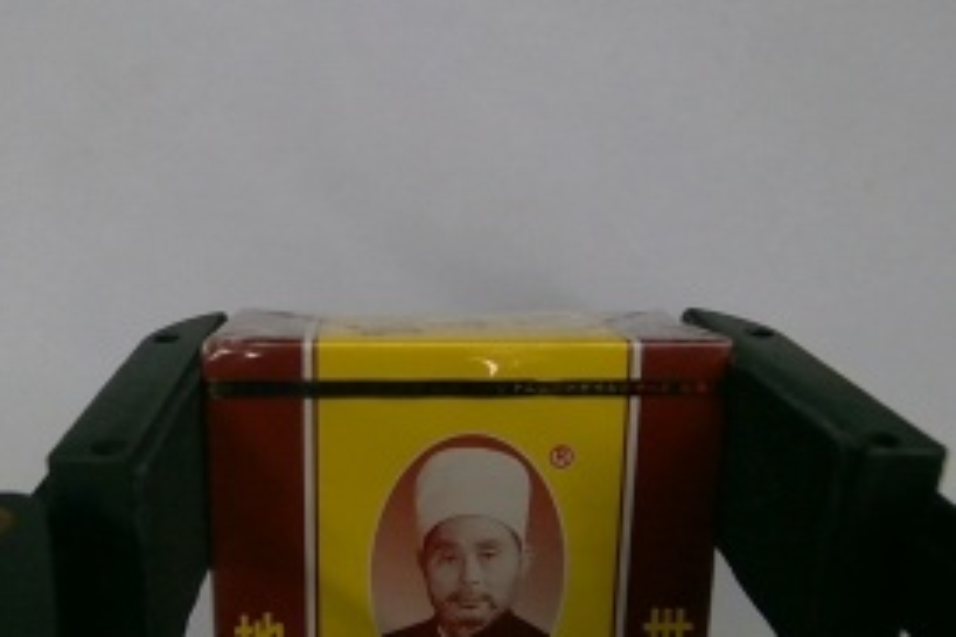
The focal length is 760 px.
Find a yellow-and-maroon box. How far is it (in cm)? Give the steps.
Position in the image: (463, 463)
Opposite edges: (215, 521), (712, 521)
Span in pixels = 712 - 215 = 497 px
Physical span ~ 5.3 cm
Depth = focal length * physical span / span in pixels = 760 * 5.3 / 497 = 8.1 cm
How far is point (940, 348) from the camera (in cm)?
17.4
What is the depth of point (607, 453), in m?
0.081
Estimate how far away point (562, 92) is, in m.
0.201
